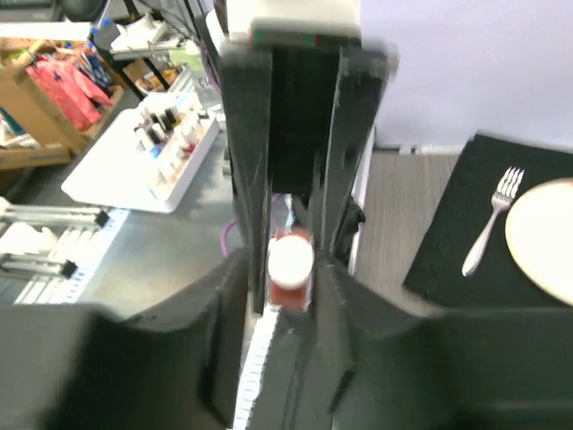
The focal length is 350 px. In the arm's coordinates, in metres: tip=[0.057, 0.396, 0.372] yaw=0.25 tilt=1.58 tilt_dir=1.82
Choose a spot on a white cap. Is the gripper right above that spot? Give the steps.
White cap: at (291, 253)
Spot straight below the gripper: (281, 256)
Offset right in the picture: about 0.006 m
Offset up in the picture: about -0.005 m
Picture right, in the arm's axes = (cos(yaw), sin(yaw)) = (cos(0.25), sin(0.25)) = (0.969, 0.247)
Picture up, in the arm's axes = (-sin(yaw), cos(yaw)) = (-0.247, 0.969)
Move = offset right * picture right + offset up * picture up = 0.006 * (0.969, 0.247) + (-0.005) * (-0.247, 0.969) = (0.007, -0.003) m
Goal = tip + move = (0.057, 0.396) + (0.007, -0.003) = (0.064, 0.393) m
Distance to move = sqrt(0.007^2 + (-0.003)^2) = 0.008 m
Lined up (within 0.02 m)? 0.008 < 0.02, so yes
